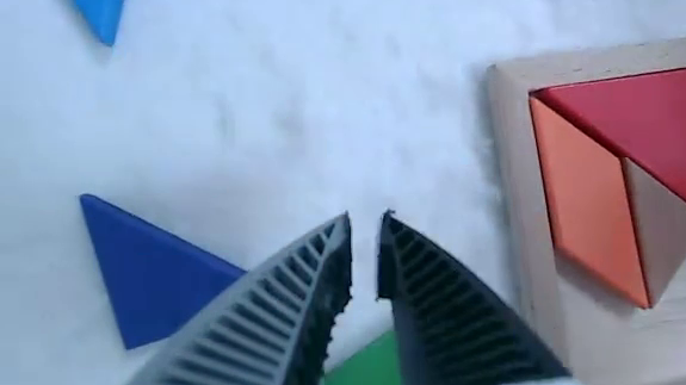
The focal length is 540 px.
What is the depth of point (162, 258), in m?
0.16
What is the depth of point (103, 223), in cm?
15.7
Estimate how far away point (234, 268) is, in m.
0.16
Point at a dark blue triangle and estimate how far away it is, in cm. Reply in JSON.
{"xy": [149, 269], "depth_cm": 15.7}
